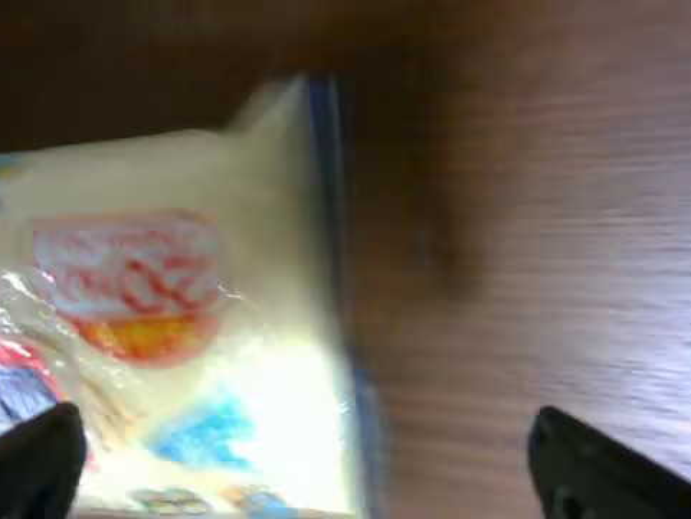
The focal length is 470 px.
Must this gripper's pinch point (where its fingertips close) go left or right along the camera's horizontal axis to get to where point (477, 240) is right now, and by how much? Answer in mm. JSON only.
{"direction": "right", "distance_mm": 39}

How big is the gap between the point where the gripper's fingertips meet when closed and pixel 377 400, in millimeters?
48

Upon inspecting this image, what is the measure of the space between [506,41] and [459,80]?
11mm

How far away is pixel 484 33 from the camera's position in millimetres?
92

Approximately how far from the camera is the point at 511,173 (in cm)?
10.3

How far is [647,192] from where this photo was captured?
0.099 meters

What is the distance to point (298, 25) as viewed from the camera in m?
0.098

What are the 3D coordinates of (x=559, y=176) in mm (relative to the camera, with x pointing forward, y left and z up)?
(101, -44, 17)

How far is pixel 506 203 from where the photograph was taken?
10.6 centimetres

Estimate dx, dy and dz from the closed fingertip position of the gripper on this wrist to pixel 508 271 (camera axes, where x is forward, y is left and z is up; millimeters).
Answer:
(18, -46, 32)

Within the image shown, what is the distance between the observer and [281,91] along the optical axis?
0.105 metres

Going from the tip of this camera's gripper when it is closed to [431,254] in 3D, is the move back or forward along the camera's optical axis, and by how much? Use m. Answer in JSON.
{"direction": "forward", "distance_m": 0.020}

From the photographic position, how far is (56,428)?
0.081 m

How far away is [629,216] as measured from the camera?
10.2 centimetres

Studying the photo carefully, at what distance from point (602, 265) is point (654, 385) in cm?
3.5

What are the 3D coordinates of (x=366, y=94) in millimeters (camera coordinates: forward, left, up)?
(101, -4, 36)

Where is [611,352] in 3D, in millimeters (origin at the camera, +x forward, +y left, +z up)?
(116, -63, -22)

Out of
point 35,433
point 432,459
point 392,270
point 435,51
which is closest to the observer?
point 35,433

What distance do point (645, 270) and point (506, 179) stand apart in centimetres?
3.6

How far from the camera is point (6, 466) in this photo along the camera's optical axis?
0.218 feet

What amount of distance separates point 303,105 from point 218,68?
22 mm

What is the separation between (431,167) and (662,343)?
0.067m

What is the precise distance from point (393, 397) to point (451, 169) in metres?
0.068

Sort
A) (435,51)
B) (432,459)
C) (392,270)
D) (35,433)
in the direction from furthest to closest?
(432,459) → (392,270) → (435,51) → (35,433)

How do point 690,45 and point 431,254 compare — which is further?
point 431,254

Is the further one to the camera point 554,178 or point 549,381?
point 549,381
